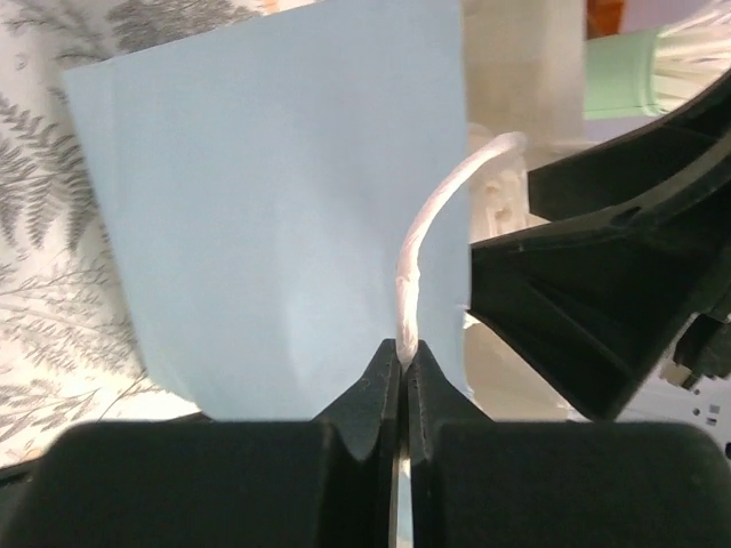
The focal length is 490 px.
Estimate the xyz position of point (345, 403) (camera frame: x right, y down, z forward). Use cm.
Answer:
(-0.4, 2.4, 9.3)

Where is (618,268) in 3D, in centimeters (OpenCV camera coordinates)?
(6.8, -0.1, 12.6)

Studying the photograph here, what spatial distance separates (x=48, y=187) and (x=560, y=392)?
31.9 cm

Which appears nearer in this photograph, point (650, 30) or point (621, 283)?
point (621, 283)

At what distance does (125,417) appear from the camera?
365mm

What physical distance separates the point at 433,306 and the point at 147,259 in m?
0.190

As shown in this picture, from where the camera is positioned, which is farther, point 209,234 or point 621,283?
point 209,234

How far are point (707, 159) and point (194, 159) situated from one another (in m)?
0.194

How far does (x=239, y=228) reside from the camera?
214mm

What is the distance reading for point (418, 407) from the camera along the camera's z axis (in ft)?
0.299

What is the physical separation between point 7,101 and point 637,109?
2.055ft

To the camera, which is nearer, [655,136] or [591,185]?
[655,136]

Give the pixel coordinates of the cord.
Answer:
(401, 349)

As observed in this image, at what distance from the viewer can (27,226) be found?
1.033 feet

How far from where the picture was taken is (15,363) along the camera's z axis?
320mm

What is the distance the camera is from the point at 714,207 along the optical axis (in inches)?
4.07

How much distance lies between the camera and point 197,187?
227 millimetres

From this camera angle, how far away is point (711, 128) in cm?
16.7
